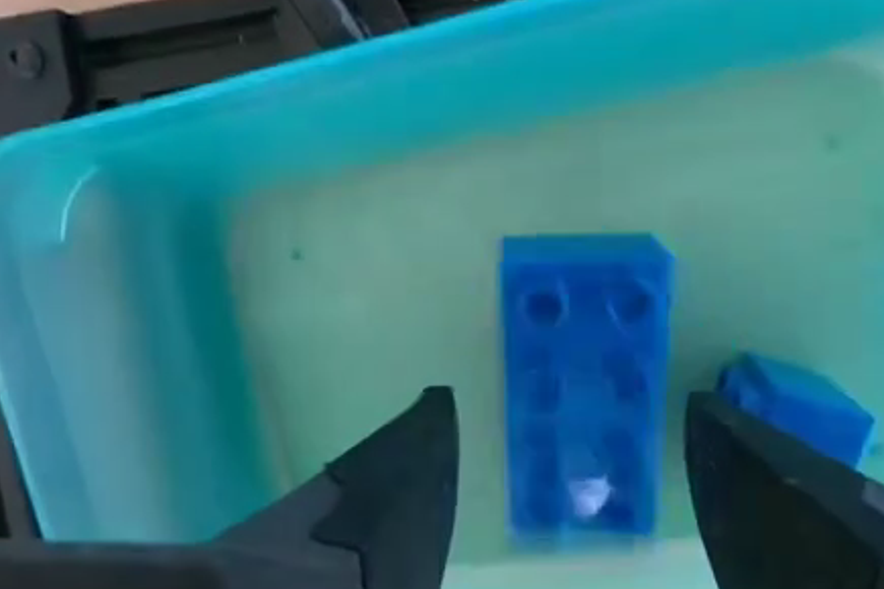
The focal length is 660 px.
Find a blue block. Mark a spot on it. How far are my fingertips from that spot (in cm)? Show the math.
Where the fingertips would meet: at (570, 425), depth ≈ 11.0 cm
Blue block: at (582, 283), depth ≈ 13.4 cm
Forward = object depth − fingertip depth = 13.4 − 11.0 = 2.4 cm
Right of the fingertips ≈ 0.5 cm
Down from the fingertips ≈ -2.5 cm
Total distance = √(forward² + right² + down²) = √(2.4² + 0.5² + (-2.5)²) = 3.5 cm
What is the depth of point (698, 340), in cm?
16.0
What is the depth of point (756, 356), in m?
0.16
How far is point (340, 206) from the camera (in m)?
0.17
